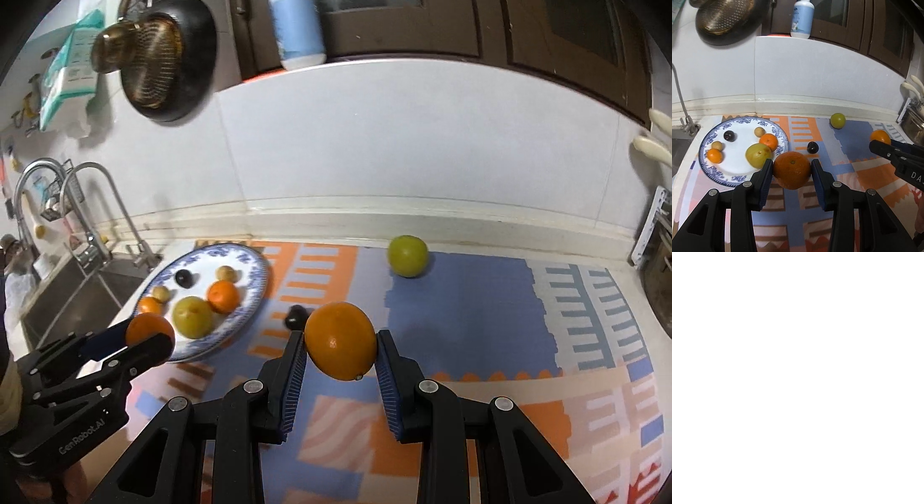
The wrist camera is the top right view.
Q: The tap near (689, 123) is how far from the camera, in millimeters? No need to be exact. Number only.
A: 255
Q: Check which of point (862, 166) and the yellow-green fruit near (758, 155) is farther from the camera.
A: point (862, 166)
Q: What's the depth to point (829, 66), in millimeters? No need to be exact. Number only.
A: 331
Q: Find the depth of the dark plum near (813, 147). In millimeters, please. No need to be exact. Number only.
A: 261
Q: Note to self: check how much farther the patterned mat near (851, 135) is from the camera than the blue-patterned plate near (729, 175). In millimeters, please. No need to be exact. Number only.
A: 161
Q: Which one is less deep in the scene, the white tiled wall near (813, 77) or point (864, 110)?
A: white tiled wall near (813, 77)
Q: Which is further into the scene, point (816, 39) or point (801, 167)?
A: point (816, 39)
